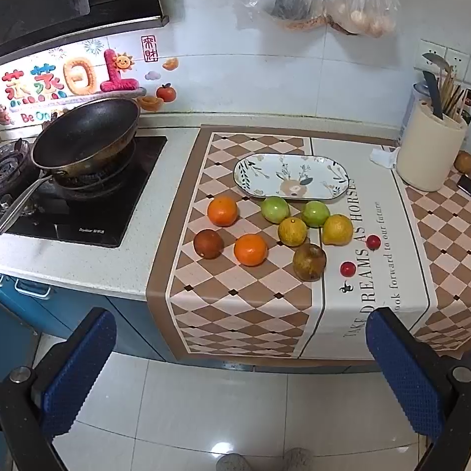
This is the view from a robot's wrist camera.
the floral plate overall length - 27.8 centimetres.
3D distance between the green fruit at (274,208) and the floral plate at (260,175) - 15.2 centimetres.
